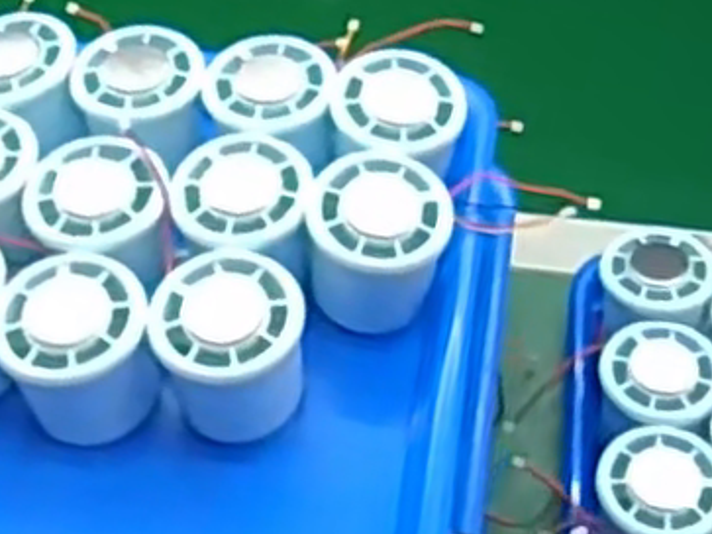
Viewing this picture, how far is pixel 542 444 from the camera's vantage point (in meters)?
0.62

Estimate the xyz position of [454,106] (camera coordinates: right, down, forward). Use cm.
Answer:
(4.2, -6.8, 53.5)

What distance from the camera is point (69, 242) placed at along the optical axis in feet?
1.65

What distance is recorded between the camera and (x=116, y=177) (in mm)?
519

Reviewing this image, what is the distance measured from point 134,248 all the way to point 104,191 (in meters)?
0.03

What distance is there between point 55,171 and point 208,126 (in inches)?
2.57

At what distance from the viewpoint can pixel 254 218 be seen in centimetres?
50.2

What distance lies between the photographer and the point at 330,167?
0.51m

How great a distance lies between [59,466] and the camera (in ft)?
1.69

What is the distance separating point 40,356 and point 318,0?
702 millimetres

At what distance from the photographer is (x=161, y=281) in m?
0.49

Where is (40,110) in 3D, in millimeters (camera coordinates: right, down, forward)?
(-135, -67, 544)

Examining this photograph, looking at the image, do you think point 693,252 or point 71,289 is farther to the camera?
point 693,252

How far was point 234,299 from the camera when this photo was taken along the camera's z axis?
1.581ft

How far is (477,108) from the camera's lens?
1.822 feet

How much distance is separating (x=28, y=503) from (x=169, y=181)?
0.451 ft

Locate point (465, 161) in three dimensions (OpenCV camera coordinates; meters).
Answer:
(0.049, -0.046, 0.554)

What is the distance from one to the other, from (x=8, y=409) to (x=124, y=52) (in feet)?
0.53

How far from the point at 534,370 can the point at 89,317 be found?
10.54 inches
